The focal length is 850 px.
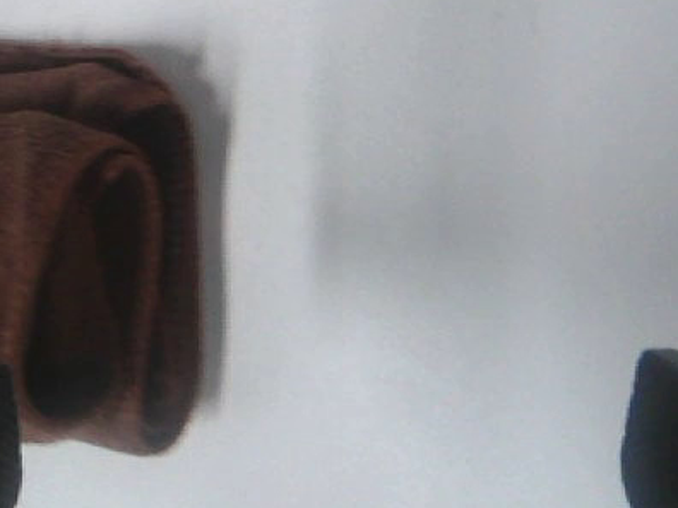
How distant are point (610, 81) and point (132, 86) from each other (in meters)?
0.105

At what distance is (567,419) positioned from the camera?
186mm

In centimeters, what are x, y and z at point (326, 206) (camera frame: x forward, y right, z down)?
(19.6, -0.3, -1.1)

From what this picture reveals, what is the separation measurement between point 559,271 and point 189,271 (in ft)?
0.277

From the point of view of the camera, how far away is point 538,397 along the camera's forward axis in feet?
0.615

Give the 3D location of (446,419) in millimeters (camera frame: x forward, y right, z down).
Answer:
(195, 24, 37)

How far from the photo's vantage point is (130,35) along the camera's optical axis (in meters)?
0.206

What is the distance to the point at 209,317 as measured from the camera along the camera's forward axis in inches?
8.37

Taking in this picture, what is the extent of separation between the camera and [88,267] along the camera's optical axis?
196mm

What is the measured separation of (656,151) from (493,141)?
3.2cm

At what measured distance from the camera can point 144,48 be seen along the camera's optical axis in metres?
0.206

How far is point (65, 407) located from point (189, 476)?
40 mm

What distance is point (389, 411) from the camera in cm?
20.0

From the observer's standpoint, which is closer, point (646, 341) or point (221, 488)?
point (646, 341)

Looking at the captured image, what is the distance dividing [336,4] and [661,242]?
0.277ft

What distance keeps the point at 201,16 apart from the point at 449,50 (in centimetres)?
6.0

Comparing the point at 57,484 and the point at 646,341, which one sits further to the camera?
the point at 57,484

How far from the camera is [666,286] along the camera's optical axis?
17.4cm

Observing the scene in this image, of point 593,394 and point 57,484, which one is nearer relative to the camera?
point 593,394

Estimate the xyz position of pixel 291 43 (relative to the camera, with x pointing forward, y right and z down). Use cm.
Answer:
(19.2, -1.1, -4.8)

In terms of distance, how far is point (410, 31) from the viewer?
0.182 meters
